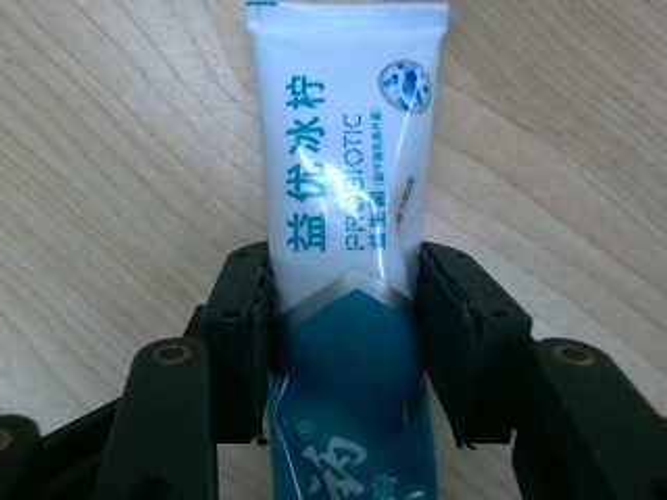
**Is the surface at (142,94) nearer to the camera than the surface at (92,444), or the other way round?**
surface at (92,444)

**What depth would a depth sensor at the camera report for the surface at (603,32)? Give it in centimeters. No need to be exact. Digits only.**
12

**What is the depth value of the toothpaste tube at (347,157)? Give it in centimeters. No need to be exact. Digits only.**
8

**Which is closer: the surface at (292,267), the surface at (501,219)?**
surface at (292,267)

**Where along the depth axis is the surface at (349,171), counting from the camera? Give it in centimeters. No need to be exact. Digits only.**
8

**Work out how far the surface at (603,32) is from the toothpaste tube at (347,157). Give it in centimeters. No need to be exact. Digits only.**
8

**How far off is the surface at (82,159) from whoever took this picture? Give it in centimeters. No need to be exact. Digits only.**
11

